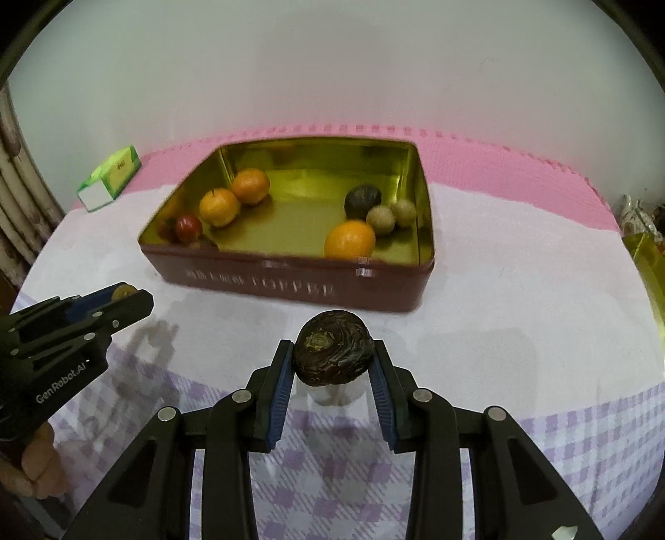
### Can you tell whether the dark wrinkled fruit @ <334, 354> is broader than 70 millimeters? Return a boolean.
False

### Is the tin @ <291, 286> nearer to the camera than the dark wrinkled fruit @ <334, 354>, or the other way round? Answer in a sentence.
Between the dark wrinkled fruit @ <334, 354> and the tin @ <291, 286>, the one closer to the camera is the dark wrinkled fruit.

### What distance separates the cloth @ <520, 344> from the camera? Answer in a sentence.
Looking through the camera, the cloth @ <520, 344> is about 151 millimeters away.

